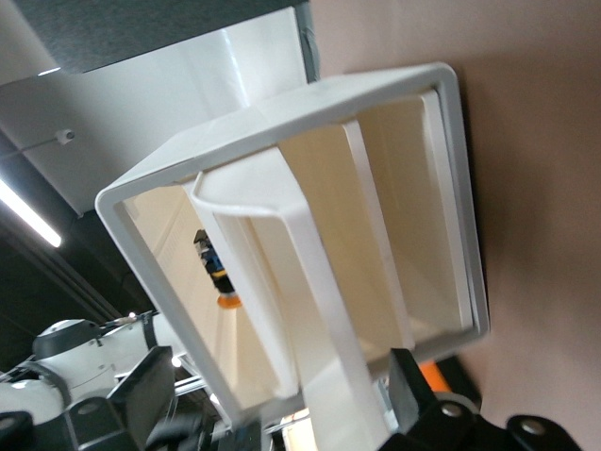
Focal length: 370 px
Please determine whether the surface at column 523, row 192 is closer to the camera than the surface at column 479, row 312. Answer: yes
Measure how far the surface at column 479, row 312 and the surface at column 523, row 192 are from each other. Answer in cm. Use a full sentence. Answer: Taking depth into account, the surface at column 479, row 312 and the surface at column 523, row 192 are 16.2 cm apart.
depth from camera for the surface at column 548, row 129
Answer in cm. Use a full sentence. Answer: The surface at column 548, row 129 has a depth from the camera of 21.8 cm.
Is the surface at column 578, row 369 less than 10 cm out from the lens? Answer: no
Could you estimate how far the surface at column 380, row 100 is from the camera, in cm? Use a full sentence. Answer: From the viewpoint of this photo, the surface at column 380, row 100 is 27.8 cm away.
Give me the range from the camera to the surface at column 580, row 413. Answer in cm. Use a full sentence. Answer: The surface at column 580, row 413 has a depth from the camera of 27.6 cm.
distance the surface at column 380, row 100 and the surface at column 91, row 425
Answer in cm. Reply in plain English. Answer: Straight-line distance, the surface at column 380, row 100 to the surface at column 91, row 425: 26.1 cm.
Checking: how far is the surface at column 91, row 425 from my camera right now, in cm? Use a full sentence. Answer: Measured from the camera, the surface at column 91, row 425 is 10.0 cm away.
